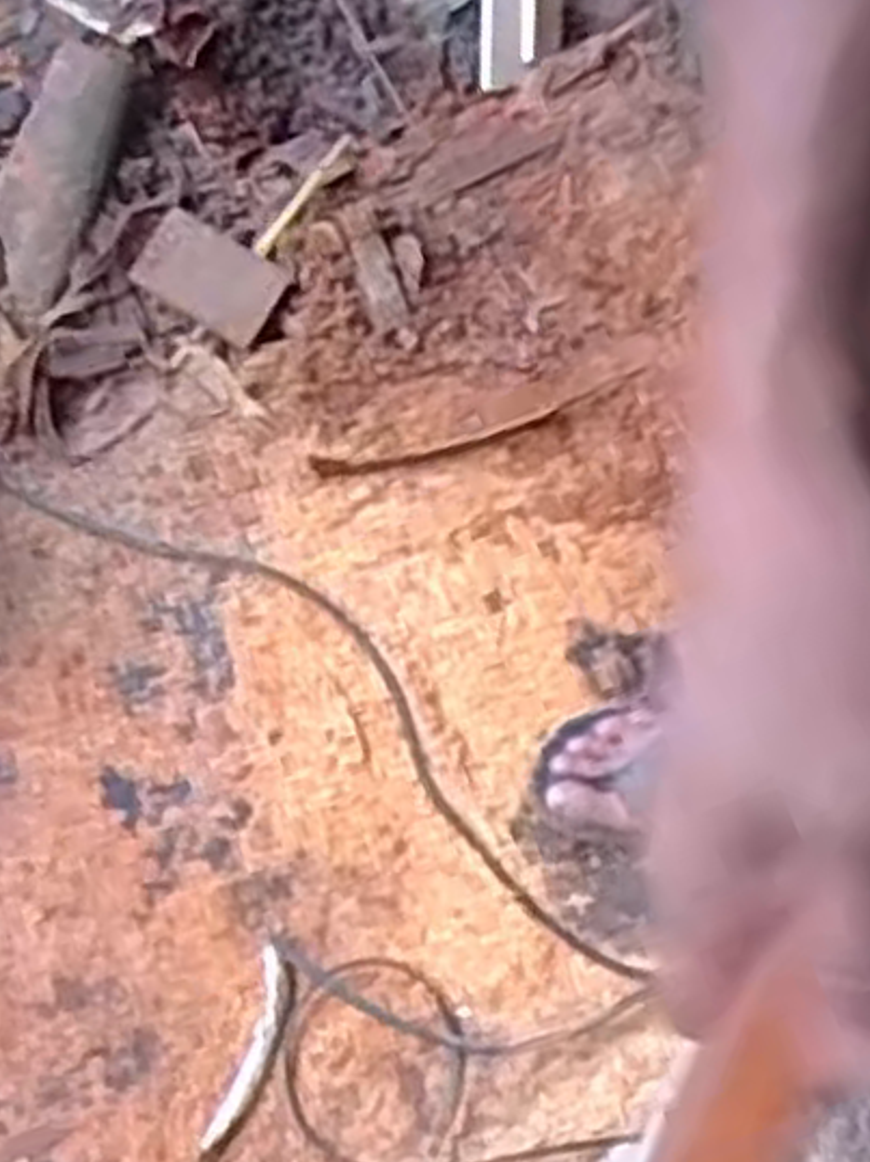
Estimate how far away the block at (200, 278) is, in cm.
139.4
